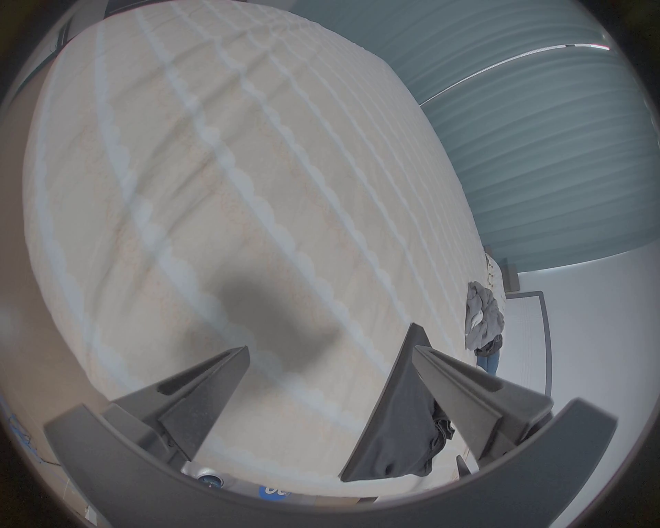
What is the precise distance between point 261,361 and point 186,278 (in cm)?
7.6

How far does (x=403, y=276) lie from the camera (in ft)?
0.817

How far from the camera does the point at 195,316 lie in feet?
0.307

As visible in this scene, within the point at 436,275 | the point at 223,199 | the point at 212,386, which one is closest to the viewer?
the point at 212,386

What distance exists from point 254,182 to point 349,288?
0.133 m

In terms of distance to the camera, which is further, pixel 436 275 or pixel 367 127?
pixel 436 275

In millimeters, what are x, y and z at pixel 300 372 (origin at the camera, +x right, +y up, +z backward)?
(-22, -87, -131)

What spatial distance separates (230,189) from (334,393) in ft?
0.648

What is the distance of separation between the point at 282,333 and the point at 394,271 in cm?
17.2

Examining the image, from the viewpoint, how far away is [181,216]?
0.313ft

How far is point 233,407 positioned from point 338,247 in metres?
0.163

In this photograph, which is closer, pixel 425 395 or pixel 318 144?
pixel 318 144

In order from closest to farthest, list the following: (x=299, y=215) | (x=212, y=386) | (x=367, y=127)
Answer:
(x=212, y=386) → (x=299, y=215) → (x=367, y=127)

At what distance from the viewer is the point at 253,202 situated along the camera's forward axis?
13.0 centimetres

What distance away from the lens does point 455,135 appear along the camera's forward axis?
951 mm

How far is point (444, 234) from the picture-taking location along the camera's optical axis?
0.412 meters

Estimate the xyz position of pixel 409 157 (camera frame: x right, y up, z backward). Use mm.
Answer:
(191, 253, -361)

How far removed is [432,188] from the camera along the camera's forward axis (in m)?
0.427

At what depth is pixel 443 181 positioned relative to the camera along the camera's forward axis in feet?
1.795

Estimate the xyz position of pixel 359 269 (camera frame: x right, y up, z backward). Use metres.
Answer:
(0.033, -0.005, -0.193)

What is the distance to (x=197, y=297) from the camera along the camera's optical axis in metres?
0.097

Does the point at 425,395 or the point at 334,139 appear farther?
the point at 425,395

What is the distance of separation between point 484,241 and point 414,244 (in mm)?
1666
